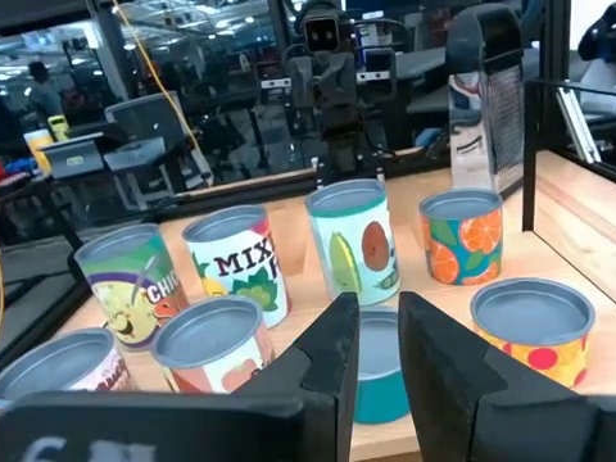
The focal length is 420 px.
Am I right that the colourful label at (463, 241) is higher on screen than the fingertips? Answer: yes
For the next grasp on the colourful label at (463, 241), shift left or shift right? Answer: right
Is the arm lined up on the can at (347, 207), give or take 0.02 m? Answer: no
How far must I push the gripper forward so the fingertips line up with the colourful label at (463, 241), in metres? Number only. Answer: 0.194
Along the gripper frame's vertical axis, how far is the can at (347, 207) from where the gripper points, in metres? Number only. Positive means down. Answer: 0.032
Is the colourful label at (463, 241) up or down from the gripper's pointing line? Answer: down
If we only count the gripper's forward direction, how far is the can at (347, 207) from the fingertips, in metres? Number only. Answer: 0.208
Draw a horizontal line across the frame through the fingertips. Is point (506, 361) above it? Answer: no
